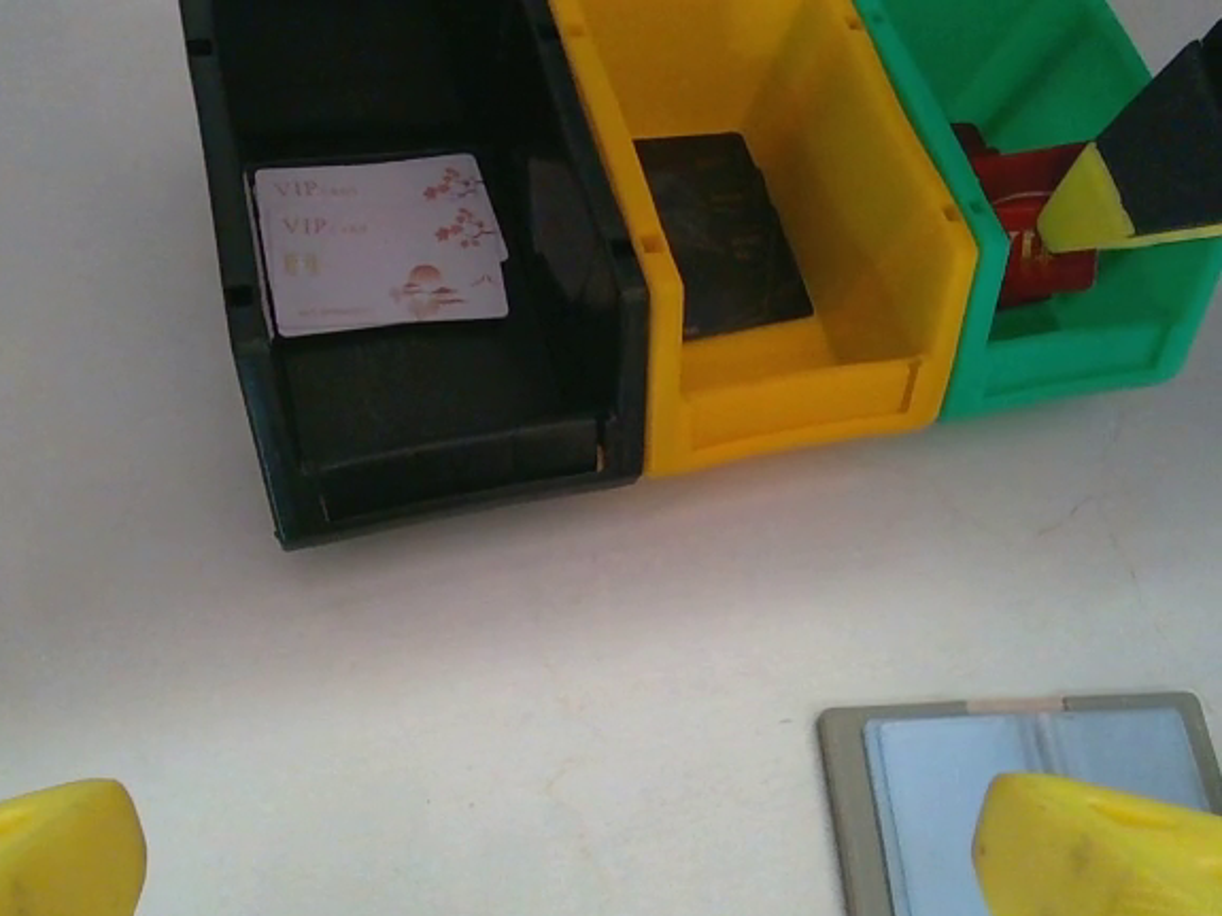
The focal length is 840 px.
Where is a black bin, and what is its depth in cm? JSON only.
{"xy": [394, 423], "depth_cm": 30.0}
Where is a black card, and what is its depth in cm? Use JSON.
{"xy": [719, 217], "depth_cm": 35.4}
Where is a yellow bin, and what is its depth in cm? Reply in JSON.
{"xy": [785, 73], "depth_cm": 33.9}
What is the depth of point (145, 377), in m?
0.294
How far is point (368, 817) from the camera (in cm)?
25.8
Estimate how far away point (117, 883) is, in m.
0.090
